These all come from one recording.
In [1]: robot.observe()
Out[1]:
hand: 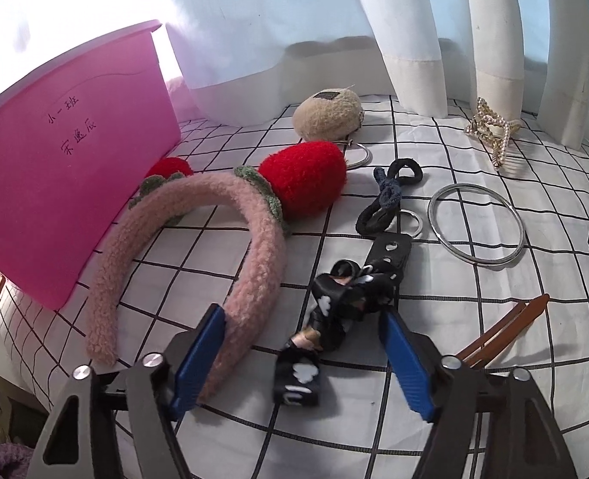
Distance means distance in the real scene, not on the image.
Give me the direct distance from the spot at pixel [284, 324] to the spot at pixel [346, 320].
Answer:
3.7 centimeters
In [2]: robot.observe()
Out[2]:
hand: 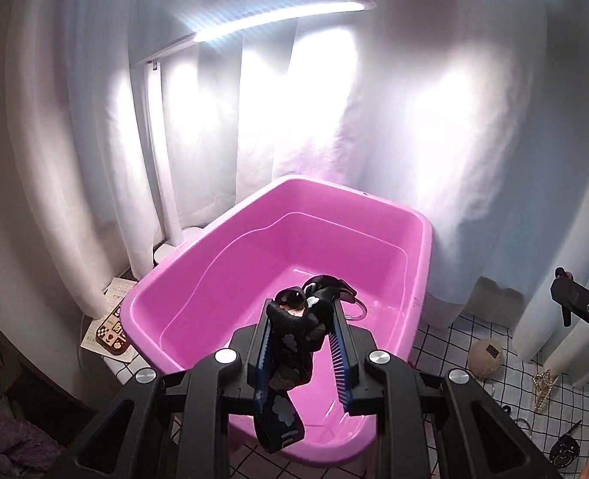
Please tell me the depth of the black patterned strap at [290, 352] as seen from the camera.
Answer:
9.9 centimeters
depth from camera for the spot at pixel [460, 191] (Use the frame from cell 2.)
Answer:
29.3 centimeters
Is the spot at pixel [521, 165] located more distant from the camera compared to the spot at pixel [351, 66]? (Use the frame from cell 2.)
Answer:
no
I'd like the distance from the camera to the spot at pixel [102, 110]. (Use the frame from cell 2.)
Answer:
28.1 centimeters
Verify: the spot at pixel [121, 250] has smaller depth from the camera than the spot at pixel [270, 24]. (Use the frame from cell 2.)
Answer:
no
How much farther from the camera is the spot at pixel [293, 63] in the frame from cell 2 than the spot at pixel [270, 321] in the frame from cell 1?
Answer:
20.0 centimeters
